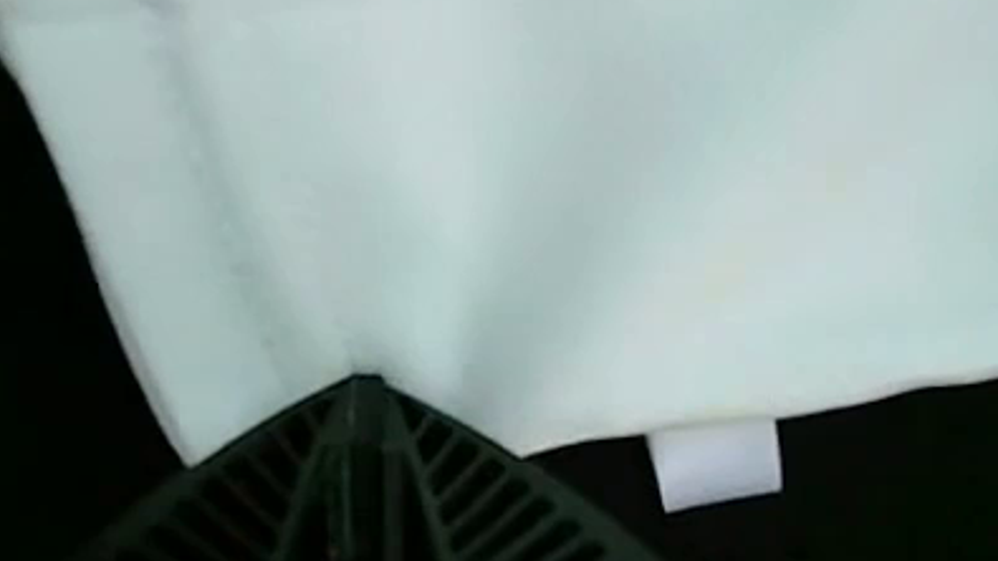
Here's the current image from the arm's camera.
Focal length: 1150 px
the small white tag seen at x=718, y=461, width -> 0.4 in
